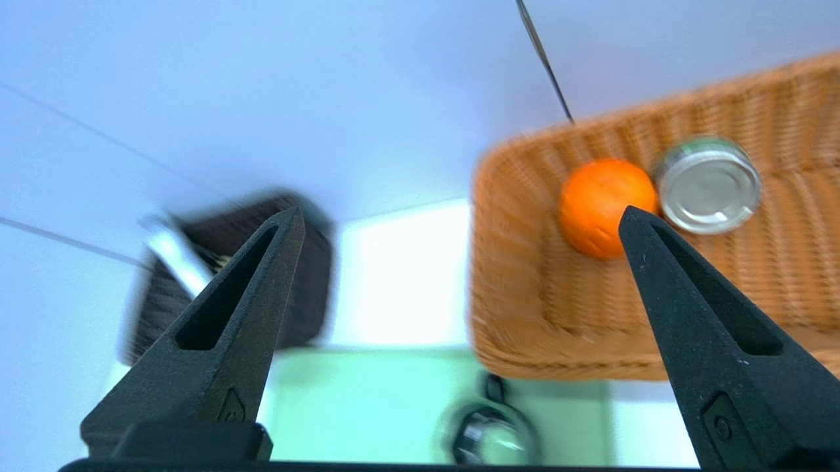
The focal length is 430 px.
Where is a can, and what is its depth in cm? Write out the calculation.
Pixel: (707, 179)
Edges: (697, 138), (721, 232)
Size in the image = √((721 - 697)² + (232 - 138)²) = 97 px
Actual size ≈ 7.0 cm
Depth = focal length × actual size / size in the image = 430 × 7.0 / 97 = 31.0 cm
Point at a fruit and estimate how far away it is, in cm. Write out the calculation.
Pixel: (608, 184)
Edges: (572, 246), (634, 165)
Size in the image = √((634 - 572)² + (246 - 165)²) = 102 px
Actual size ≈ 7.5 cm
Depth = focal length × actual size / size in the image = 430 × 7.5 / 102 = 31.6 cm
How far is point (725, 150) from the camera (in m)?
0.285
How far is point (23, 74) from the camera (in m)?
0.343
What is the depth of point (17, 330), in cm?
64.8
